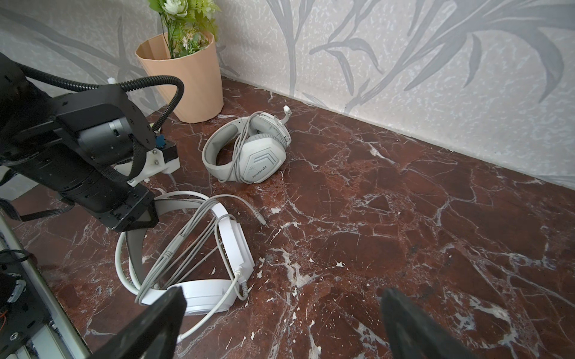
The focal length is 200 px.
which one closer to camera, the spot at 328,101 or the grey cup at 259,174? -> the grey cup at 259,174
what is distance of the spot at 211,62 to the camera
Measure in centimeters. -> 53.0 cm
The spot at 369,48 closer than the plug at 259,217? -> no
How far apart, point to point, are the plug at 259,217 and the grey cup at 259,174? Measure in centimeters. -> 8.5 cm
